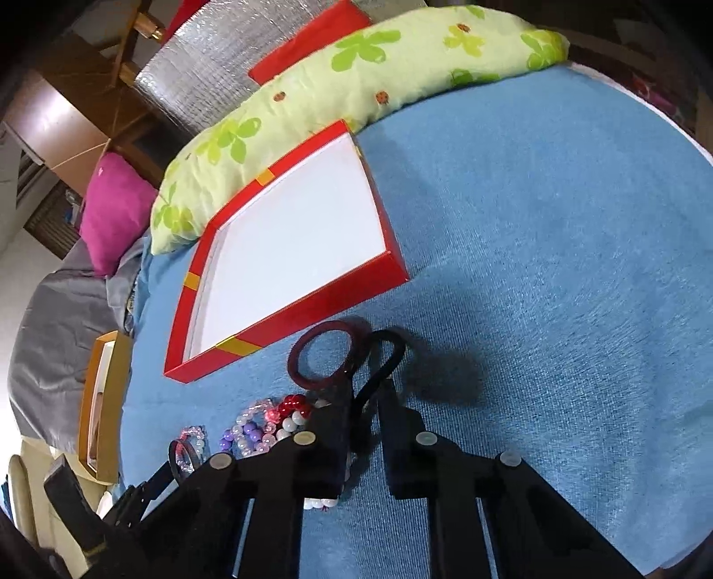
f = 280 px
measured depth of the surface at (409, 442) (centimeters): 7.6
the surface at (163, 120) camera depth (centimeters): 63.7
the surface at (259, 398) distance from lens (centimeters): 18.7
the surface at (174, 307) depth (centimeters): 38.2
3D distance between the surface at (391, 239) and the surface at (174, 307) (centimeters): 40.1
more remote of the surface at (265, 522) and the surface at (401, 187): surface at (401, 187)
